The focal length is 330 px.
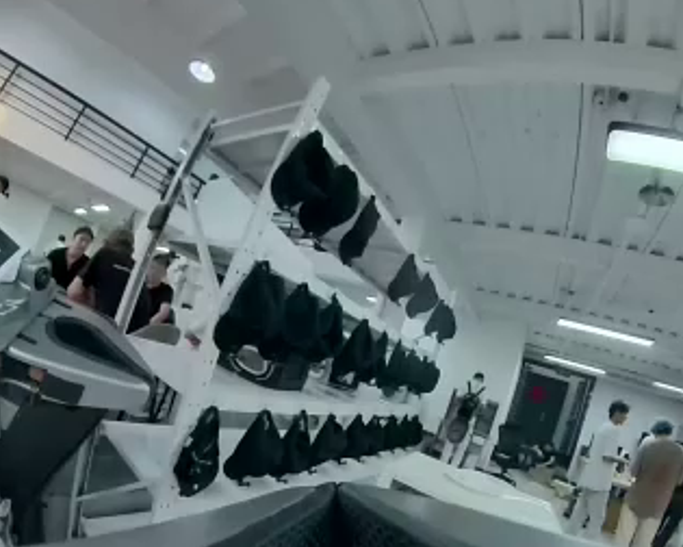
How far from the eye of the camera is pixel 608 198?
2.074 m

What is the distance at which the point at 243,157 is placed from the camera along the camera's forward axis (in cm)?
131.0

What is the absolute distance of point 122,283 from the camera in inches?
62.72

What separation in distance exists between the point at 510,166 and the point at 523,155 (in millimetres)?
169

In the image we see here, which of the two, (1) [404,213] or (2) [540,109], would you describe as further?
(1) [404,213]

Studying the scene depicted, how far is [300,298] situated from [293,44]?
1.827m

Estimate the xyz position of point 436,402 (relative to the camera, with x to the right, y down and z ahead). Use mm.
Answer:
(1710, 2262, 5378)

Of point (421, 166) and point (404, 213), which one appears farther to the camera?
point (404, 213)

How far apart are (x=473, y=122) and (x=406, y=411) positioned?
2.011 m

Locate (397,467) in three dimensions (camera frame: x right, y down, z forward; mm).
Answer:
(133, 450, 673)

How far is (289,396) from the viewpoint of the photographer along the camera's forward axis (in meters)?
1.159

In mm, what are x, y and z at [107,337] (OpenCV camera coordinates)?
(-182, 44, 220)

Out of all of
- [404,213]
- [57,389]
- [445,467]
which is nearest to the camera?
[57,389]

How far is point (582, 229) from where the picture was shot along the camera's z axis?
253.9 cm

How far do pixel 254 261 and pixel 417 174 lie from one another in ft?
7.650

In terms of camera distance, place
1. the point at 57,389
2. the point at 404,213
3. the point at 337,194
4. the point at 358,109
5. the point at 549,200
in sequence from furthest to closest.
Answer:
the point at 404,213 → the point at 549,200 → the point at 358,109 → the point at 337,194 → the point at 57,389

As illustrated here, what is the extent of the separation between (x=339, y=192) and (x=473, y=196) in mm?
2258

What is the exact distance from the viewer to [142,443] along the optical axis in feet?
3.353

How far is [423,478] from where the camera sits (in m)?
0.642

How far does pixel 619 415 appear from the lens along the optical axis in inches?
95.01

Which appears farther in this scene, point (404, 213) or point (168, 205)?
point (404, 213)

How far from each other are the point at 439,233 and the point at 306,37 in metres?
2.358

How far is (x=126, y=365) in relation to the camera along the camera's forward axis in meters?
0.213
